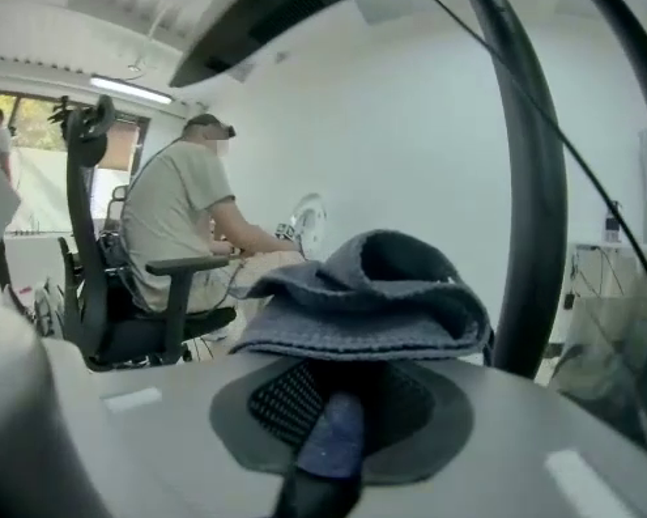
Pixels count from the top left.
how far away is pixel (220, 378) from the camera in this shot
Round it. 6cm
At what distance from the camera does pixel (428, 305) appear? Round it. 8cm
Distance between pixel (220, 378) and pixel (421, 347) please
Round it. 8cm
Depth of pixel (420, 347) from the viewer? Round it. 7cm
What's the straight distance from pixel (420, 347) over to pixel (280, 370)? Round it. 6cm
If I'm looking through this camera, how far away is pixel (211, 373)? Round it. 7cm
